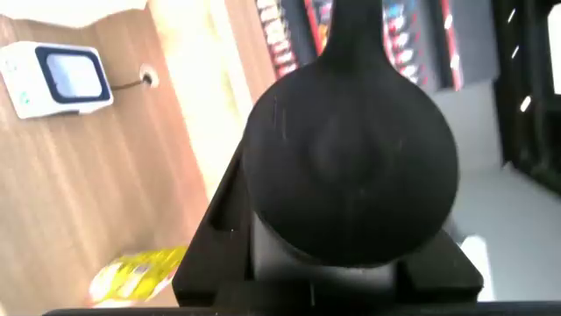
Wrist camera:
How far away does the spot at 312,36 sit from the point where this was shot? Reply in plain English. It's 109.8 cm away.
